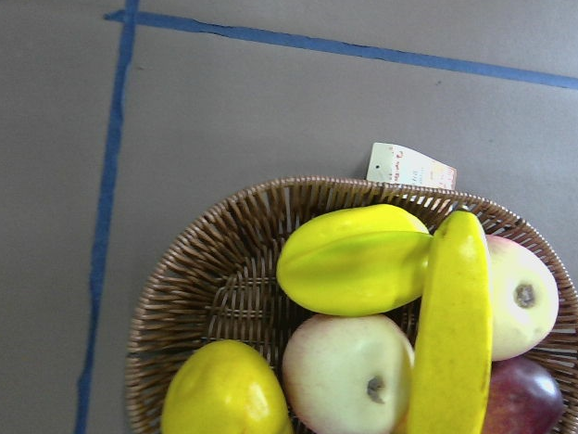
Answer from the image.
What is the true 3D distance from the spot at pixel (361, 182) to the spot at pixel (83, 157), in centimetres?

19.2

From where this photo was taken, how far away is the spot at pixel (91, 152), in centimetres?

29.9

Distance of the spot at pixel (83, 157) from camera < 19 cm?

nope

